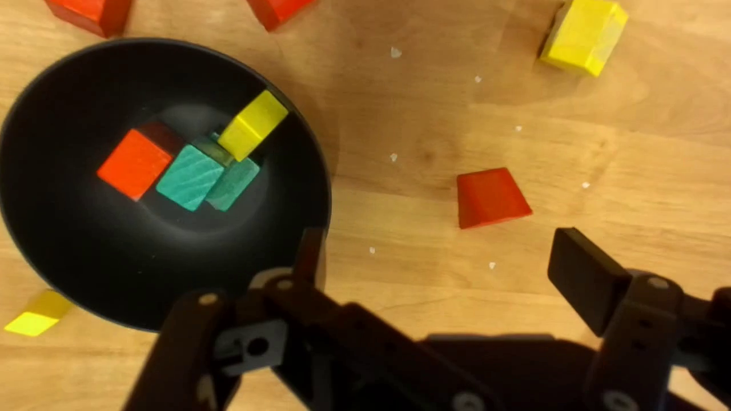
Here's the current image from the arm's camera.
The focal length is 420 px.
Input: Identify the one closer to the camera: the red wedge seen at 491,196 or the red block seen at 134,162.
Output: Going with the red block.
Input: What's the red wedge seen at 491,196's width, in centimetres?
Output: 5 cm, roughly.
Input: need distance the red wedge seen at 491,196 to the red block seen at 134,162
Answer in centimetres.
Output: Looks like 23 cm.
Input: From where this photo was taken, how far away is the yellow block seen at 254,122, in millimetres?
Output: 227 mm, roughly.
